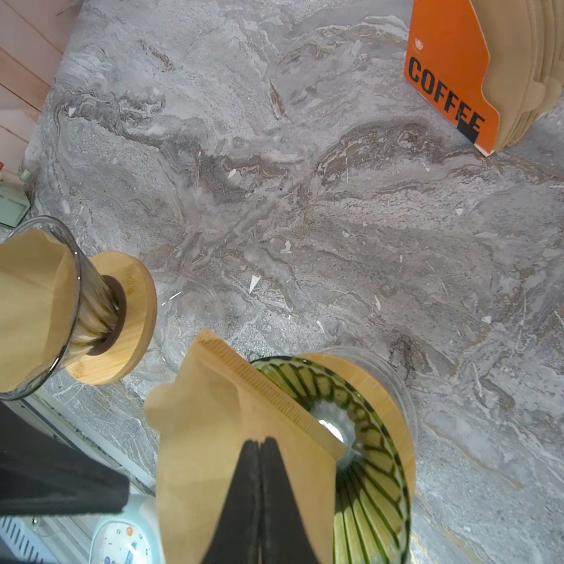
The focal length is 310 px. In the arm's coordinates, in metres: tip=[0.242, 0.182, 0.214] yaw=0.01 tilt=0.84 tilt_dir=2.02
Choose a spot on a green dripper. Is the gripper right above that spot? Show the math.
Green dripper: at (371, 478)
Where the gripper would land: (357, 399)
Error right in the image ≈ 0.025 m
Error up in the image ≈ -0.018 m
Image right, in the arm's axes = (cos(yaw), sin(yaw)) = (cos(0.01), sin(0.01)) = (1.000, 0.010)
Image up, in the arm's axes = (-sin(yaw), cos(yaw)) = (-0.010, 1.000)
Move = error right · image right + error up · image up = 0.025 · (1.000, 0.010) + (-0.018) · (-0.010, 1.000) = (0.025, -0.018) m
Goal = tip + move = (0.242, 0.182) + (0.025, -0.018) = (0.267, 0.164) m
Distance to move = √(0.025² + (-0.018)²) = 0.031 m
Lined up (within 0.02 m)? 0.031 ≥ 0.02, so no
